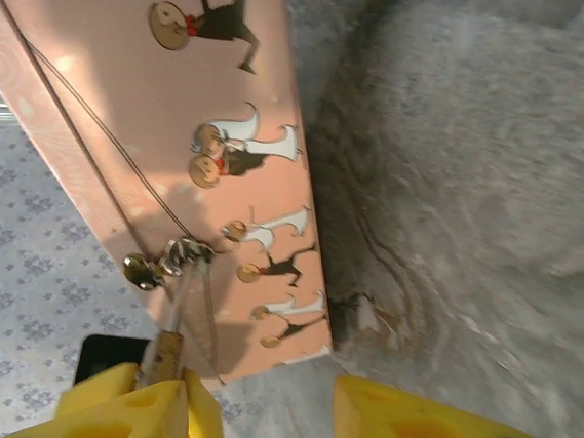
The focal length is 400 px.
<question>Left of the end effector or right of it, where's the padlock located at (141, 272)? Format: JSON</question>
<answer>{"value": "left"}</answer>
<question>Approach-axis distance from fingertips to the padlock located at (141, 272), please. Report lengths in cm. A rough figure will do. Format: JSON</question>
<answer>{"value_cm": 8}</answer>
